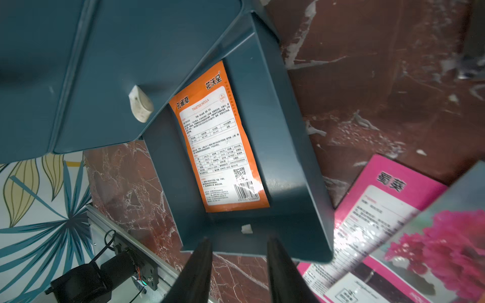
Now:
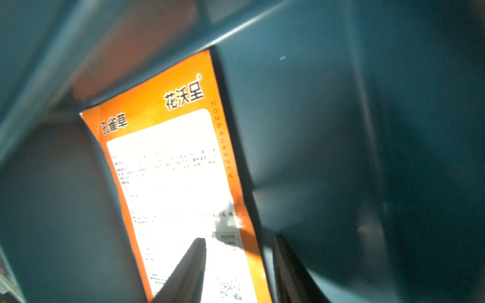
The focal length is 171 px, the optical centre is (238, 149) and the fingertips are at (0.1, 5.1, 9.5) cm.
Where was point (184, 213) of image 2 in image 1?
[216, 141]
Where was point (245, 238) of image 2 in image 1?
[244, 146]
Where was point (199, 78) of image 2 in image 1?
[219, 72]
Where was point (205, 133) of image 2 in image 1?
[223, 97]
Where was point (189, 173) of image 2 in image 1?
[217, 119]
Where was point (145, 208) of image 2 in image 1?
[198, 143]
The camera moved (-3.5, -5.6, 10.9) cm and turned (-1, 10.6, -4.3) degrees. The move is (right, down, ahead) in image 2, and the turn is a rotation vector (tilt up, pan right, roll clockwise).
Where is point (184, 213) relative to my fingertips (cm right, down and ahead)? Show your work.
In image 1: (216, 141)
Lens distortion: small
Without the rotation = (216, 141) rotated by (1, -10.6, 4.3) degrees = (183, 135)
Parallax in y = 135 - 213 = -78 px
Pixels from centre = 135 - 149 = -14 px
Depth = (focal length * move down - pixels from centre * move ahead) / parallax = (171 * (-5.6) - (-14) * 10.9) / (-78) = (-957.6 - (-152.6)) / (-78) = -805 / (-78) = 10.3 cm
Right of the camera: about -3.3 cm
Down from the camera: about 3.6 cm
Offset = (right, down, depth) - fingertips = (-3.3, 3.6, 10.3) - (0.1, 5.1, 9.5) = (-3.4, -1.5, 0.8) cm
Between the fingers? maybe
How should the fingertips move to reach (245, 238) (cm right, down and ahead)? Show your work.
In image 1: (244, 146)
Lens distortion: small
Without the rotation = (244, 146) rotated by (1, -10.6, 4.3) degrees = (213, 142)
Parallax in y = 142 - 238 = -96 px
Pixels from centre = 142 - 149 = -7 px
Depth = (focal length * move down - pixels from centre * move ahead) / parallax = (171 * (-5.6) - (-7) * 10.9) / (-96) = (-957.6 - (-76.3)) / (-96) = -881.3 / (-96) = 9.2 cm
Right of the camera: about 0.4 cm
Down from the camera: about 4.5 cm
Offset = (right, down, depth) - fingertips = (0.4, 4.5, 9.2) - (0.1, 5.1, 9.5) = (0.3, -0.6, -0.3) cm
Between the fingers? yes
